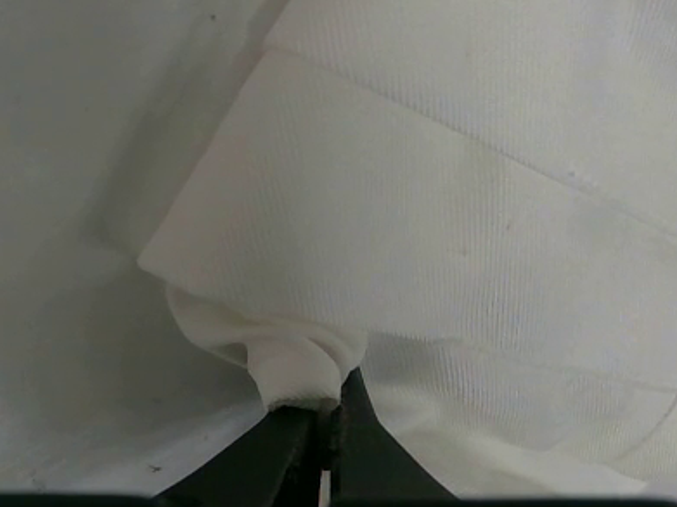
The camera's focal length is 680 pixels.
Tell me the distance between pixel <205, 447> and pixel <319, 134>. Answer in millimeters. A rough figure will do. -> 70mm
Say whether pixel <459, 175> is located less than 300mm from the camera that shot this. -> Yep
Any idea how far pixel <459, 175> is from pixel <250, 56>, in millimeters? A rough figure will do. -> 52mm
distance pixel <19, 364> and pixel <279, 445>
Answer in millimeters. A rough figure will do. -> 53mm
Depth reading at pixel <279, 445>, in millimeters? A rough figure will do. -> 94mm
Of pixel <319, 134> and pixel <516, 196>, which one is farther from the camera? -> Pixel <516, 196>
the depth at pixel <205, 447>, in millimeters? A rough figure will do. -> 144mm
